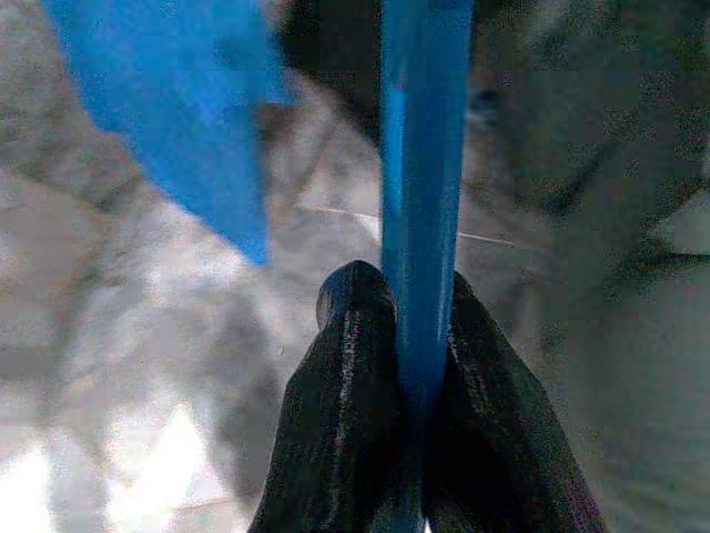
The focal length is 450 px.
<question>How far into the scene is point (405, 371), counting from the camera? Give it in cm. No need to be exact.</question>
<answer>Depth: 6 cm.</answer>
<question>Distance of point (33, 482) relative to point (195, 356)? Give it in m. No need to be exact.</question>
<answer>It comes to 0.30 m.</answer>
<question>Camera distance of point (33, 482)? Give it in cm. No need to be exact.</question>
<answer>It's about 70 cm away.</answer>
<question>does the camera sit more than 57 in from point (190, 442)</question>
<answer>no</answer>
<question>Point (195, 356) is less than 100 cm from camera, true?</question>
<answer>yes</answer>
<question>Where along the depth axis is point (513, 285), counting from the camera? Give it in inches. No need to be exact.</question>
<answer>35 in from the camera.</answer>
